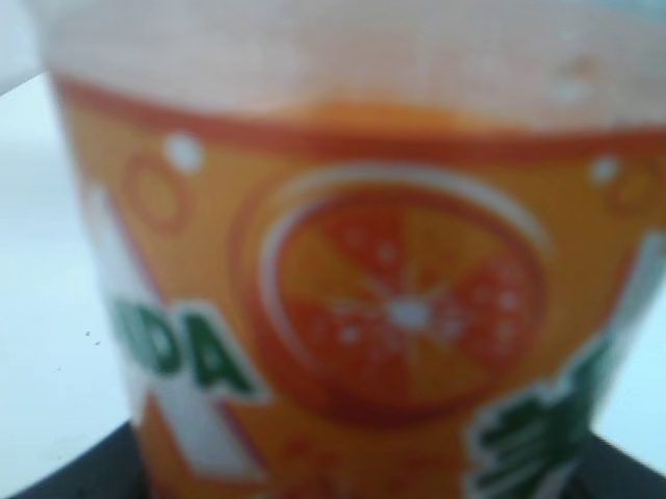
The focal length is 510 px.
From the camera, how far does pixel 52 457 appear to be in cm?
20.5

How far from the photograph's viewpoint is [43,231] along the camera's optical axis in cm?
33.6

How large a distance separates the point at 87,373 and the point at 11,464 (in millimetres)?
47

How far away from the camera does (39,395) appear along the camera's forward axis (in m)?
0.23

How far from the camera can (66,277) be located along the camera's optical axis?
0.978ft

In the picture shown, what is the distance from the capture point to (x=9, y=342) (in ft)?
0.83

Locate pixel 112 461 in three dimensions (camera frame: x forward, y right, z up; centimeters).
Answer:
(7.8, -3.3, -3.4)

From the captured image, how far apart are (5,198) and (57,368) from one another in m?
0.19

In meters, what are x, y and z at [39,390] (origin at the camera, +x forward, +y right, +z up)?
(0.230, -0.131, -0.070)

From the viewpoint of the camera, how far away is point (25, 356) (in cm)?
24.6

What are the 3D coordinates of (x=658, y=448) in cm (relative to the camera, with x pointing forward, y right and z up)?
(21.8, 13.7, -9.1)

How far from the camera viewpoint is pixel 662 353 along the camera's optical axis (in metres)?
0.26

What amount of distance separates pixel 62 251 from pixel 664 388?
33.8 centimetres

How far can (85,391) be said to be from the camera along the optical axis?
0.758 ft

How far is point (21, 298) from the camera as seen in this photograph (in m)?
0.28
